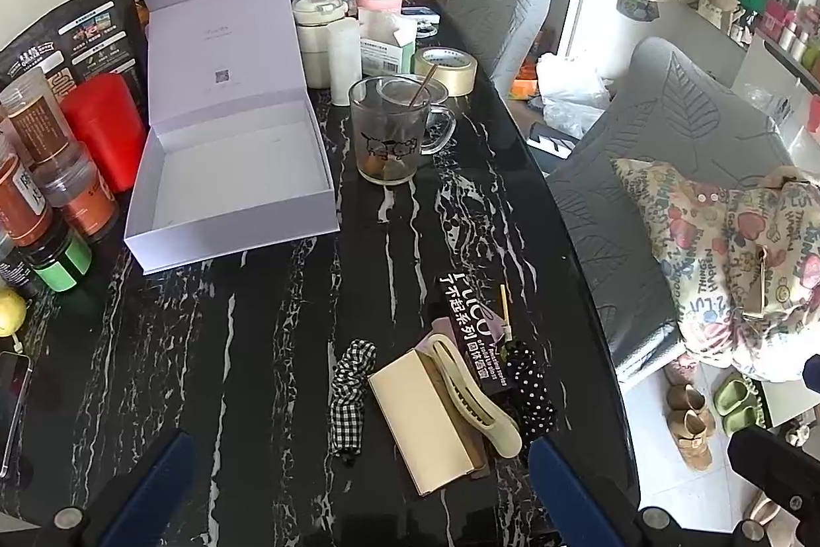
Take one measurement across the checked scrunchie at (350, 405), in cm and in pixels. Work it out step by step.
Physical span ≈ 9.6 cm
Opposite edges: (339, 456), (358, 339)
Span in the image = √((358 - 339)² + (456 - 339)²) = 119 px
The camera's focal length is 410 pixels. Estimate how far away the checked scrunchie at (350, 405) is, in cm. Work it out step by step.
Depth = focal length × physical span / span in the image = 410 × 9.6 / 119 = 33.1 cm
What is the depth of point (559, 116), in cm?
160.6
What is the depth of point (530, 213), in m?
0.438
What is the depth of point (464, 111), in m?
0.548
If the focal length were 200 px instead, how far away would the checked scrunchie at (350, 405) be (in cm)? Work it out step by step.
Depth = focal length × physical span / span in the image = 200 × 9.6 / 119 = 16.1 cm
